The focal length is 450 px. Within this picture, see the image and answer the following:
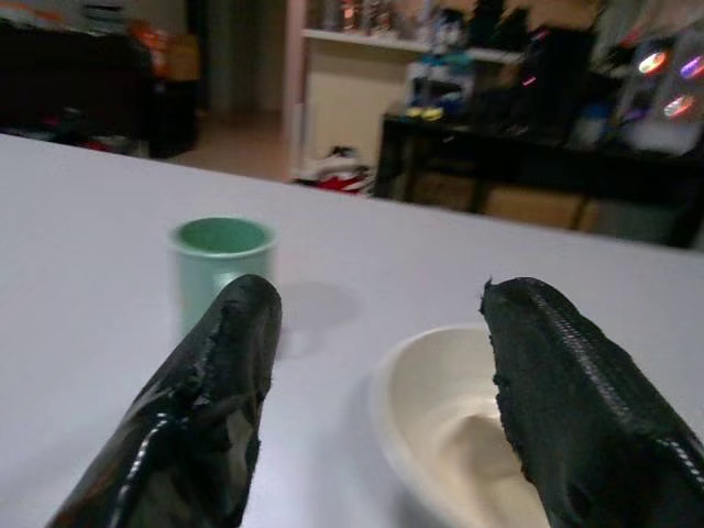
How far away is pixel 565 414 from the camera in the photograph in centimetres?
6.8

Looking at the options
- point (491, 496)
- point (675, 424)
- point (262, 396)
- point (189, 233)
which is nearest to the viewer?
point (675, 424)

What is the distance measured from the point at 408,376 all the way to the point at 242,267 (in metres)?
0.14

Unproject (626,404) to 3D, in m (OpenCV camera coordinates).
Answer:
(0.037, 0.020, 0.060)

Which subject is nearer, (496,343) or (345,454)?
(496,343)

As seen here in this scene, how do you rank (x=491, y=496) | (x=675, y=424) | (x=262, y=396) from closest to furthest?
(x=675, y=424)
(x=262, y=396)
(x=491, y=496)

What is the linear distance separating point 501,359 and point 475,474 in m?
0.19

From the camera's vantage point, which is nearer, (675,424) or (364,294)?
(675,424)

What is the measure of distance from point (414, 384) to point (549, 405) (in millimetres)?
213

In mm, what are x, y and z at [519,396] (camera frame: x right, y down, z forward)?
(31, 26, 83)

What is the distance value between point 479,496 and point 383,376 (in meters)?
0.08

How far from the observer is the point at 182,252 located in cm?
31.2

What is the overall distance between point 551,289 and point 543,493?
35 millimetres

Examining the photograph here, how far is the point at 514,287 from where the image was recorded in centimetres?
8.8

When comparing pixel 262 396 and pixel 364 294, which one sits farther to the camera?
pixel 364 294

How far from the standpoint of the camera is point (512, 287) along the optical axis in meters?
0.09

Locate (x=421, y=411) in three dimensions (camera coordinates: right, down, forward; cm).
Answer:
(4.3, 9.4, 27.4)

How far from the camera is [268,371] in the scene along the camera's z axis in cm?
8.8

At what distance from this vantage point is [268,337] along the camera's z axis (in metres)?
0.09

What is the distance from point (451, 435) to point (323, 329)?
0.484 feet

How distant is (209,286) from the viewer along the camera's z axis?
0.32m

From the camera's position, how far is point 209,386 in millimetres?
65

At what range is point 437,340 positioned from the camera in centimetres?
28.9
